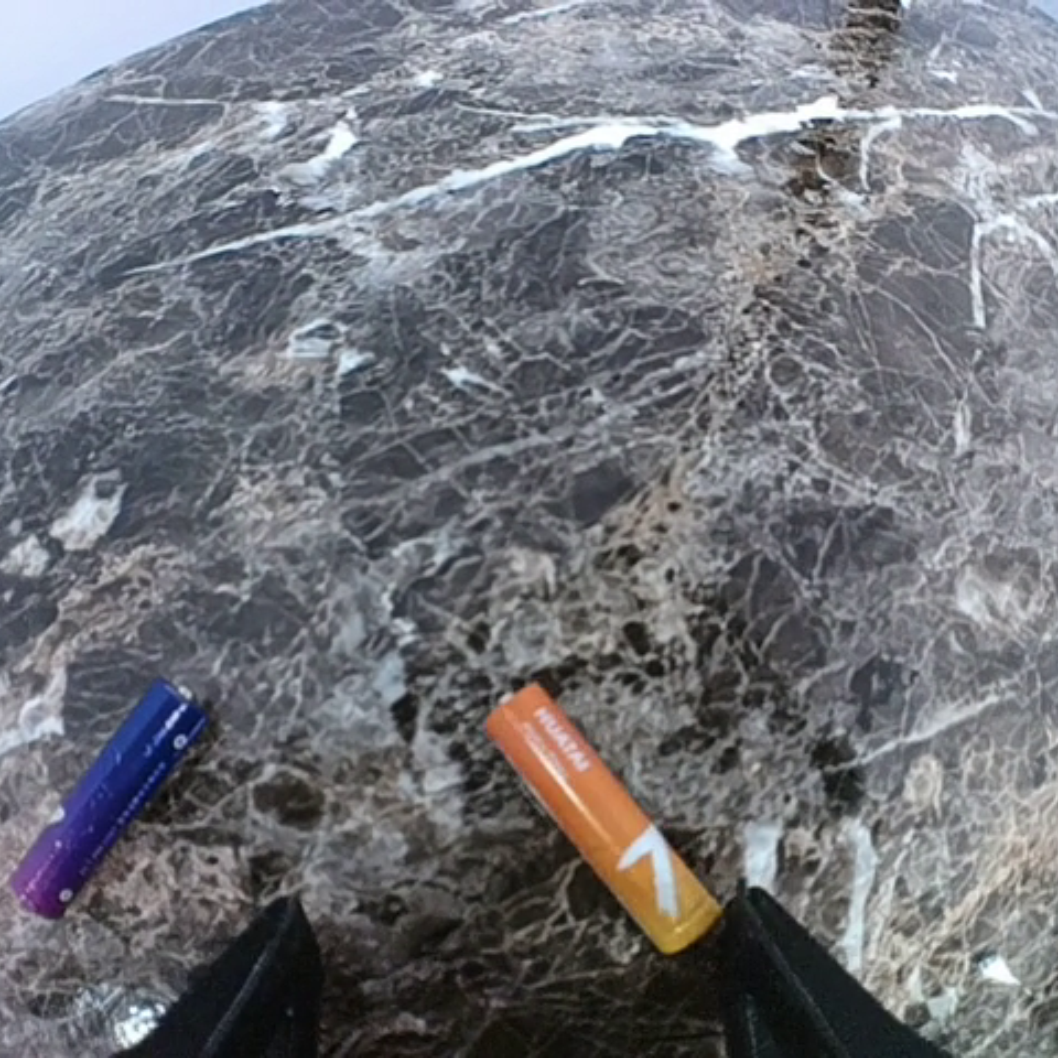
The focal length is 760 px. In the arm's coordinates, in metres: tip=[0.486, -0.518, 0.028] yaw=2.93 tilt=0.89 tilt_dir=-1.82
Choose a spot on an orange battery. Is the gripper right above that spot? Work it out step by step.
Orange battery: at (578, 792)
Spot straight below the gripper: (520, 930)
Error right in the image ≈ 0.008 m
Error up in the image ≈ 0.019 m
Image right, in the arm's axes = (cos(yaw), sin(yaw)) = (cos(2.93), sin(2.93)) = (-0.978, 0.210)
Image up, in the arm's axes = (-sin(yaw), cos(yaw)) = (-0.210, -0.978)
Move = error right × image right + error up × image up = 0.008 × (-0.978, 0.210) + 0.019 × (-0.210, -0.978) = (-0.012, -0.017) m
New position = tip + move = (0.486, -0.518) + (-0.012, -0.017) = (0.474, -0.535) m
Distance to move = √((-0.012)² + (-0.017)²) = 0.021 m
Lined up (within 0.02 m)? 0.021 ≥ 0.02, so no
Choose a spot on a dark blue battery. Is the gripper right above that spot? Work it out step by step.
Dark blue battery: at (166, 721)
Spot straight below the gripper: (520, 930)
Error right in the image ≈ -0.051 m
Error up in the image ≈ 0.028 m
Image right, in the arm's axes = (cos(yaw), sin(yaw)) = (cos(2.93), sin(2.93)) = (-0.978, 0.210)
Image up, in the arm's axes = (-sin(yaw), cos(yaw)) = (-0.210, -0.978)
Move = error right × image right + error up × image up = -0.051 × (-0.978, 0.210) + 0.028 × (-0.210, -0.978) = (0.044, -0.038) m
New position = tip + move = (0.486, -0.518) + (0.044, -0.038) = (0.530, -0.556) m
Distance to move = √(0.044² + (-0.038)²) = 0.058 m
Lined up (within 0.02 m)? 0.058 ≥ 0.02, so no
